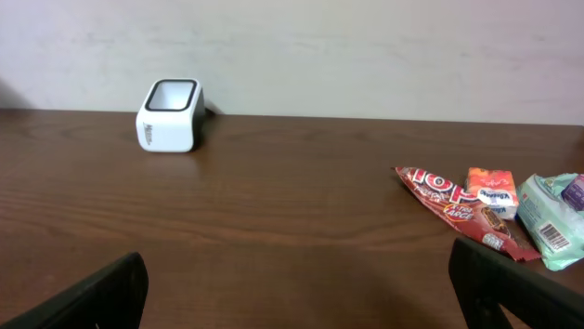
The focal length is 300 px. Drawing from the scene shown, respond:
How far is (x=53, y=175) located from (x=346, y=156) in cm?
43.3

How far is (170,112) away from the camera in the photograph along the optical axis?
46.3 centimetres

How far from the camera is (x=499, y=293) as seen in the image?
0.074m

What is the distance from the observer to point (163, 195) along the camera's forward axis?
1.282 ft

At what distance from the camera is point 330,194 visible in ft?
1.311

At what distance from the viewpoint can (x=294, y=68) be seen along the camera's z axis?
560mm

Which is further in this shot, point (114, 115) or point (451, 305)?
point (114, 115)

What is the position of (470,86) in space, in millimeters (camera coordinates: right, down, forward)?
(337, -147, 566)

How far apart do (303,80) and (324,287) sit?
40.2cm

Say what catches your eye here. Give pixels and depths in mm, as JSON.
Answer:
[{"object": "red packet", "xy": [451, 205], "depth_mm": 351}]

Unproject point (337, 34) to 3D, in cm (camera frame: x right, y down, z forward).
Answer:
(8.0, -22.7, 52.6)

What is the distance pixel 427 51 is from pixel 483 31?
0.093m

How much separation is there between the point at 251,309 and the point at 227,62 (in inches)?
17.08

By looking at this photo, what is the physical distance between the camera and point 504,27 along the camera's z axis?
0.507 m

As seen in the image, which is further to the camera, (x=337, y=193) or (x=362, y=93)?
(x=362, y=93)

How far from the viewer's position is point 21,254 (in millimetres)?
304

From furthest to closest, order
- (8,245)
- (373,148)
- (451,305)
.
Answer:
(373,148)
(8,245)
(451,305)

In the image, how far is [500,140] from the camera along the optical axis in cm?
54.2
